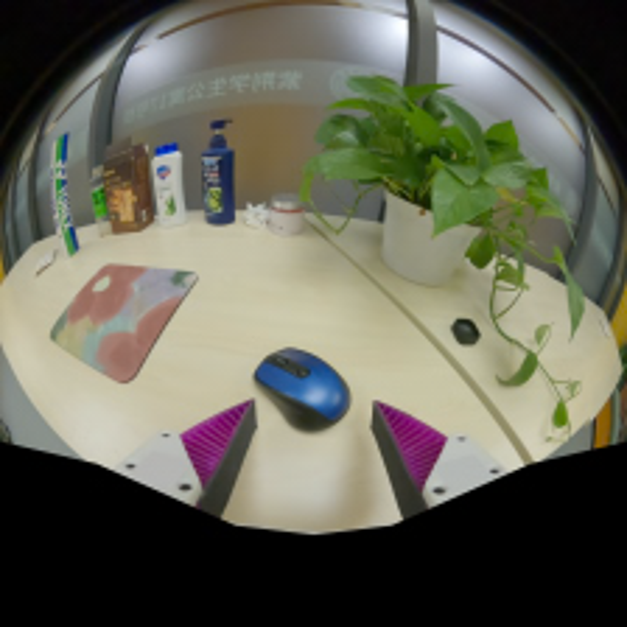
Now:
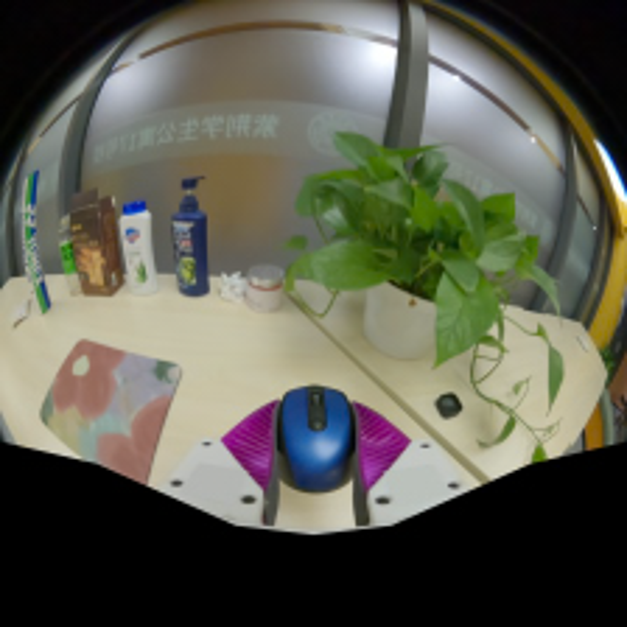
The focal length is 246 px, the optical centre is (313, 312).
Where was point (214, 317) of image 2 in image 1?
[236, 239]
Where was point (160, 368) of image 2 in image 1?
[178, 276]
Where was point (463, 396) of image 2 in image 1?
[481, 326]
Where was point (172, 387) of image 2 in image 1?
[185, 290]
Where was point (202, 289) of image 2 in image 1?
[228, 217]
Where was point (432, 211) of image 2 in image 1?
[433, 128]
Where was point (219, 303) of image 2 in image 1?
[244, 229]
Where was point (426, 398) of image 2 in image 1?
[442, 322]
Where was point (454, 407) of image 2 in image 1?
[471, 333]
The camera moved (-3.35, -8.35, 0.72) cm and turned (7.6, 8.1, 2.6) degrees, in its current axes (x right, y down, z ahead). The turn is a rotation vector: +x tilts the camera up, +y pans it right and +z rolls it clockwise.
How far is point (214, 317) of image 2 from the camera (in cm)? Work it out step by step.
Match in image 1: (236, 239)
Lens distortion: too large to triangulate
Estimated depth ≈ 42.3 cm
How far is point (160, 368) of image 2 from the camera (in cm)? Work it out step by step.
Match in image 1: (178, 276)
Lens distortion: too large to triangulate
Estimated depth ≈ 30.2 cm
